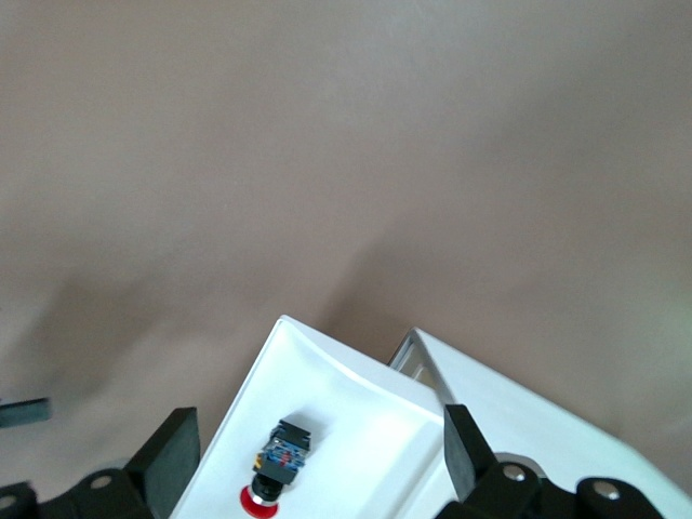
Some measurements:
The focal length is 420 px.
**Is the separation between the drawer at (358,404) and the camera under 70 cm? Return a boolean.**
true

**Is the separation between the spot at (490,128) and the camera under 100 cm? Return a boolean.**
true

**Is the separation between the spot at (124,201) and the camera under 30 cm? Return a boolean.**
false

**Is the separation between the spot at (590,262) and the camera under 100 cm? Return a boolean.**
true

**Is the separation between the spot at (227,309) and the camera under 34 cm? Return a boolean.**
false

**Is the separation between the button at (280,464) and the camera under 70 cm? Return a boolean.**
true

